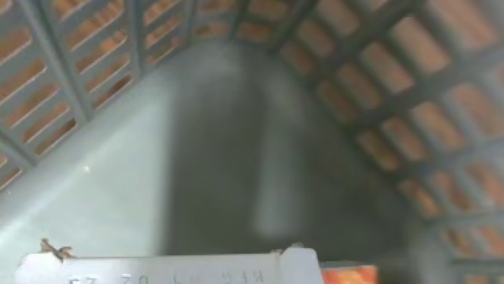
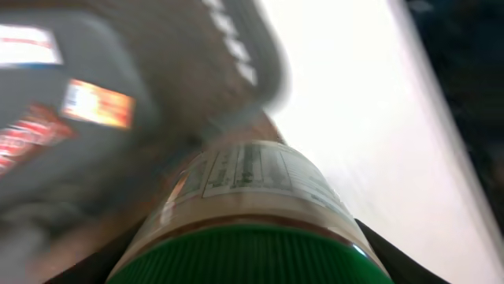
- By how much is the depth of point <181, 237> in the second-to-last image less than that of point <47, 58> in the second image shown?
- 0.096m
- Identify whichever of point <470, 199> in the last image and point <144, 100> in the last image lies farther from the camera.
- Point <470, 199> in the last image
